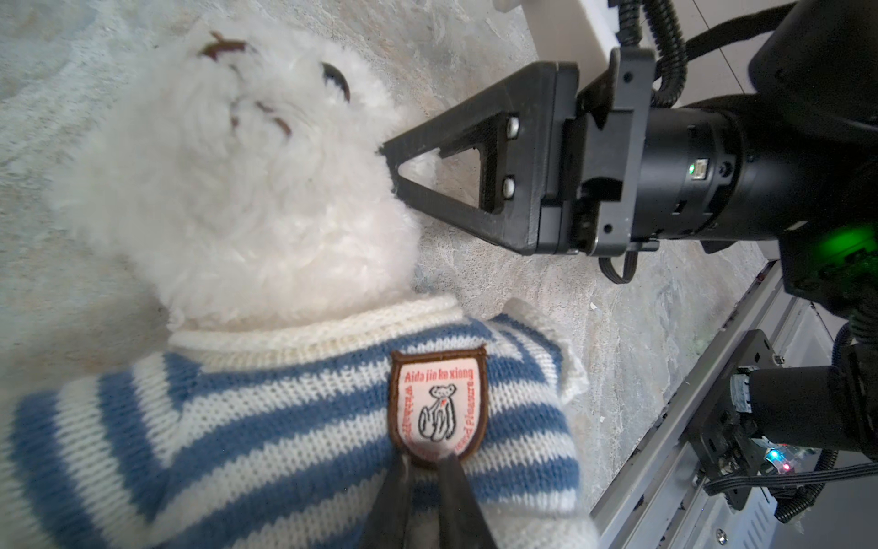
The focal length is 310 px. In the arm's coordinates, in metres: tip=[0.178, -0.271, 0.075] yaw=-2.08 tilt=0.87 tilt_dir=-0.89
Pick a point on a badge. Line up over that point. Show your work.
Badge: pixel (437, 406)
Spot straight below the gripper: (420, 470)
Offset right in the image ≈ 0.000 m
Offset up in the image ≈ 0.017 m
Image right, in the arm's axes = (cos(yaw), sin(yaw)) = (cos(-2.08), sin(-2.08)) = (-0.487, -0.873)
Image up, in the arm's axes = (-sin(yaw), cos(yaw)) = (0.873, -0.487)
Move = offset right × image right + offset up × image up = 0.000 × (-0.487, -0.873) + 0.017 × (0.873, -0.487) = (0.015, -0.008) m
Target = tip + move = (0.178, -0.271) + (0.015, -0.008) = (0.193, -0.279) m
Length of the move = √(0.015² + (-0.008)²) = 0.017 m
Lined up already (within 0.02 m)? 0.017 < 0.02, so yes
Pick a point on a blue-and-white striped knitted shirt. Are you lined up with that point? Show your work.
Blue-and-white striped knitted shirt: pixel (230, 444)
Spot straight below the gripper: (420, 470)
Offset right in the image ≈ -0.053 m
Offset up in the image ≈ 0.008 m
Image right, in the arm's axes = (cos(yaw), sin(yaw)) = (cos(-2.08), sin(-2.08)) = (-0.487, -0.873)
Image up, in the arm's axes = (-sin(yaw), cos(yaw)) = (0.873, -0.487)
Move = offset right × image right + offset up × image up = -0.053 × (-0.487, -0.873) + 0.008 × (0.873, -0.487) = (0.033, 0.042) m
Target = tip + move = (0.178, -0.271) + (0.033, 0.042) = (0.211, -0.229) m
Length of the move = √(0.033² + 0.042²) = 0.053 m
Lined up (within 0.02 m)? 0.053 ≥ 0.02, so no
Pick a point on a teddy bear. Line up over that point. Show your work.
Teddy bear: pixel (227, 181)
Spot straight below the gripper: (420, 470)
Offset right in the image ≈ -0.063 m
Offset up in the image ≈ 0.075 m
Image right, in the arm's axes = (cos(yaw), sin(yaw)) = (cos(-2.08), sin(-2.08)) = (-0.487, -0.873)
Image up, in the arm's axes = (-sin(yaw), cos(yaw)) = (0.873, -0.487)
Move = offset right × image right + offset up × image up = -0.063 × (-0.487, -0.873) + 0.075 × (0.873, -0.487) = (0.096, 0.018) m
Target = tip + move = (0.178, -0.271) + (0.096, 0.018) = (0.274, -0.253) m
Length of the move = √(0.096² + 0.018²) = 0.098 m
Lined up already (within 0.02 m)? 0.098 ≥ 0.02, so no
